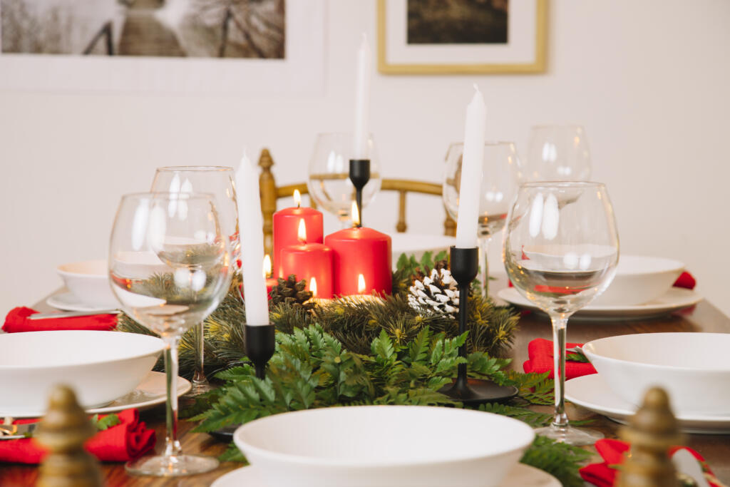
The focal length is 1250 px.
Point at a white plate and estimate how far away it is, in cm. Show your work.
Pixel: (619, 311)
Edge pixels: (497, 295), (701, 299)
Span in pixels = sqrt((701 - 497)^2 + (299 - 295)^2) = 204 px
Physical span: about 25.6 cm
Distance from the camera = focal length * physical span / span in pixels = 1250 * 25.6 / 204 = 156.9 cm
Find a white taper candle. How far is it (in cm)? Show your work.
Pixel: (252, 242)
Edge pixels: (244, 152), (257, 324)
Span in pixels = sqrt((257 - 244)^2 + (324 - 152)^2) = 172 px
Physical span: about 14.3 cm
Distance from the camera = focal length * physical span / span in pixels = 1250 * 14.3 / 172 = 103.9 cm
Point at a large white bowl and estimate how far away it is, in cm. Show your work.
Pixel: (639, 280)
Edge pixels: (590, 303), (681, 263)
Span in pixels = sqrt((681 - 590)^2 + (303 - 263)^2) = 99 px
Physical span: about 12.4 cm
Distance from the camera = focal length * physical span / span in pixels = 1250 * 12.4 / 99 = 156.6 cm
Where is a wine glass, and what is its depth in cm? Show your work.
Pixel: (168, 289)
Edge pixels: (168, 192), (172, 475)
Span in pixels = sqrt((172 - 168)^2 + (475 - 192)^2) = 283 px
Physical span: about 22.2 cm
Distance from the camera = focal length * physical span / span in pixels = 1250 * 22.2 / 283 = 98.1 cm
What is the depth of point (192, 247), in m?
0.990
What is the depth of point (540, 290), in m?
1.066
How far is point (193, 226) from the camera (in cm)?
99.3
